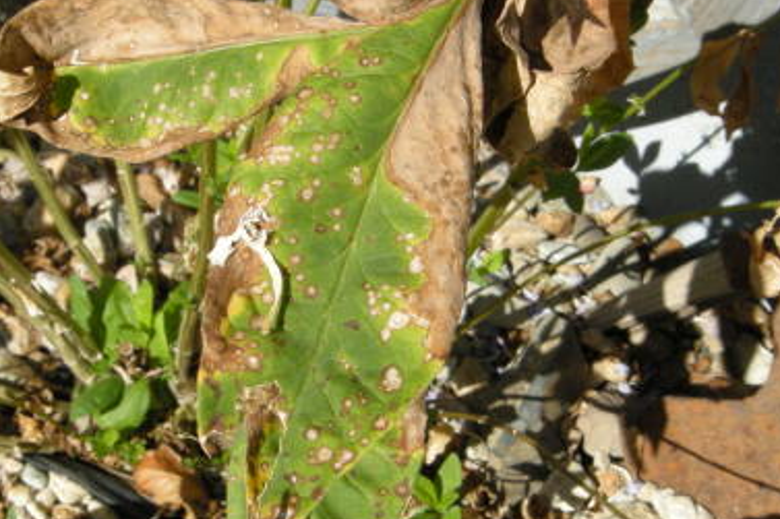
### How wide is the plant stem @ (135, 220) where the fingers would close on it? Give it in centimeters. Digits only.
0.7

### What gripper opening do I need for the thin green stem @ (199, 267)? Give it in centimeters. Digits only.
0.5

